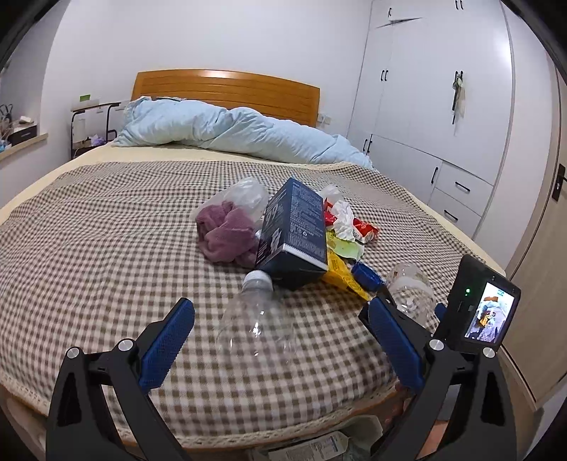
[INFO] camera depth of the spot at x=304, y=121: 190.5 centimetres
[INFO] the spot at x=310, y=210 z distance from camera: 27.2 centimetres
[INFO] the spot at x=421, y=368 vs the spot at x=403, y=133 nearer: the spot at x=421, y=368
[INFO] more distant: the spot at x=427, y=275 or the spot at x=323, y=317: the spot at x=427, y=275
[INFO] the spot at x=374, y=155 range from camera: 179.6 centimetres
[INFO] Distance (the spot at x=323, y=317, the spot at x=374, y=155): 196.5 centimetres
[INFO] point-to-point distance the spot at x=403, y=133–the spot at x=427, y=275: 156.7 centimetres
